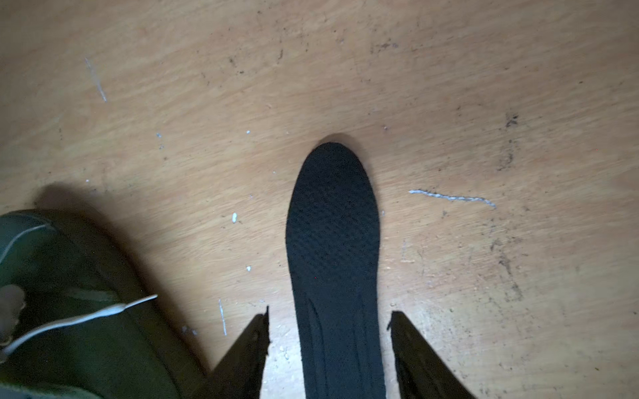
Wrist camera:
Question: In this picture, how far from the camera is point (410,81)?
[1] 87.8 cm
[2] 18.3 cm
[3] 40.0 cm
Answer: [2] 18.3 cm

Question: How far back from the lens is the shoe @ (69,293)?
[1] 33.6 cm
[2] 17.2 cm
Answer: [2] 17.2 cm

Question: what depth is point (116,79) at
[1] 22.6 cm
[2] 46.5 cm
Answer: [1] 22.6 cm

